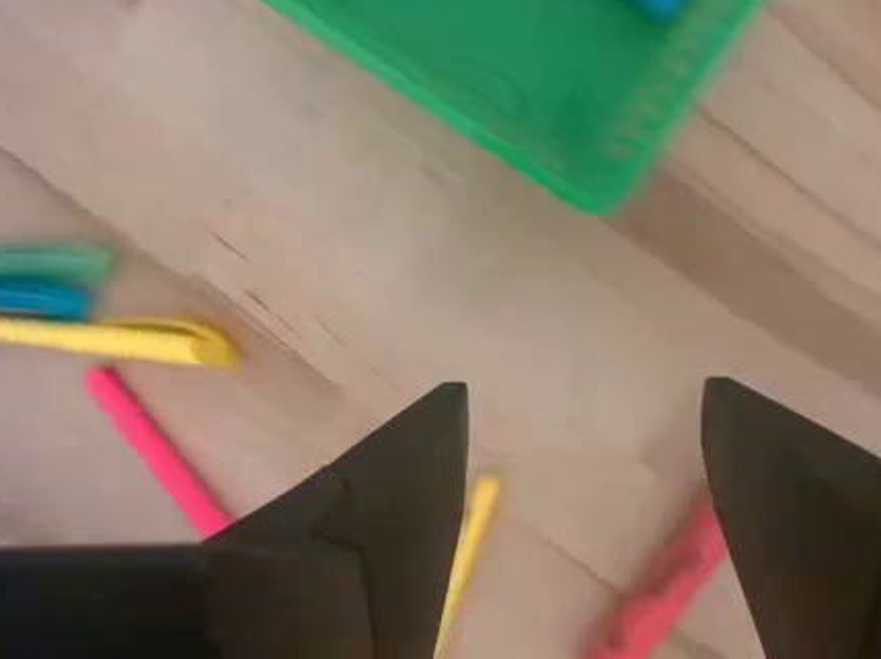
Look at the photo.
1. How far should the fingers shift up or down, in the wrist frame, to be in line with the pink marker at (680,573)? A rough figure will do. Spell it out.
down thirteen centimetres
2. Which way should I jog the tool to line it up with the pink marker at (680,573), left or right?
right
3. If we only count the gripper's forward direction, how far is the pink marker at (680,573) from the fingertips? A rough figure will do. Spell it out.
ten centimetres
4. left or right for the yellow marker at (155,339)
left
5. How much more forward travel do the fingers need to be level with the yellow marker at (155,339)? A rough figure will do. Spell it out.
thirteen centimetres
